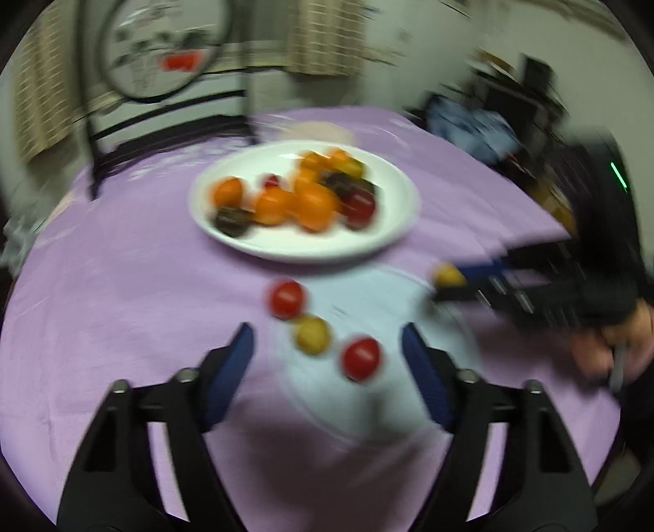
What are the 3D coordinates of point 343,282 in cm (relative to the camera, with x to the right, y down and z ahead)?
(1.4, 1.9, 21.1)

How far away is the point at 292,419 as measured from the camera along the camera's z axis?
13.2cm

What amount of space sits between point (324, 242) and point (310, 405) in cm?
14.5

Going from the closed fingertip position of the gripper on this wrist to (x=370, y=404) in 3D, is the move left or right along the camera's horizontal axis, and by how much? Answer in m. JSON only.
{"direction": "right", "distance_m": 0.028}

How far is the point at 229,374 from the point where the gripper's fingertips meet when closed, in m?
0.061

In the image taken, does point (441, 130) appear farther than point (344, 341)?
Yes

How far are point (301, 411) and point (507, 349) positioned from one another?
176 millimetres

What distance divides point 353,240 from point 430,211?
0.416ft

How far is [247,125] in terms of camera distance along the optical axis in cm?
41.4

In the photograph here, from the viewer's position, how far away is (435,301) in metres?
0.163

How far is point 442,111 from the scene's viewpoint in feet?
3.144

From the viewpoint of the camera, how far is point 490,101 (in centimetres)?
102.8

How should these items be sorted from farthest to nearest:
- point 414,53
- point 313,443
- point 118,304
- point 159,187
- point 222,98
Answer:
1. point 414,53
2. point 222,98
3. point 159,187
4. point 118,304
5. point 313,443

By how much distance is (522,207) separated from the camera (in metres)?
0.336

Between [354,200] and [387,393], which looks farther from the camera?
[354,200]

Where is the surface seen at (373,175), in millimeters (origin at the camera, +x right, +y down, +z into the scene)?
(64, -117, 330)

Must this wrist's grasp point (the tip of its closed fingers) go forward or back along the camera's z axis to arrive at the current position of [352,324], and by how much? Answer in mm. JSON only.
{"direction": "forward", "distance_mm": 54}

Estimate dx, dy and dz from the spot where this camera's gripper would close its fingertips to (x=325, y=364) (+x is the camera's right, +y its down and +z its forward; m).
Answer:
(-0.001, 0.036, 0.030)

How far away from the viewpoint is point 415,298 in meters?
0.204

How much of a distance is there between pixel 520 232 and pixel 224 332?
0.382 m

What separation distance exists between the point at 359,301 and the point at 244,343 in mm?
118

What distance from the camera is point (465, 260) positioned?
23.9 centimetres

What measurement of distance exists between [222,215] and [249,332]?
0.473 ft

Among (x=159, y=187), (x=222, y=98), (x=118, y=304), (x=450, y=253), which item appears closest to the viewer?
(x=118, y=304)

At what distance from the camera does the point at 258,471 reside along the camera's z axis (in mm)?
104

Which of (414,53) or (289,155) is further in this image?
(414,53)

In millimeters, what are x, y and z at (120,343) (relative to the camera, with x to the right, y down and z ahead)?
(-168, 68, 144)
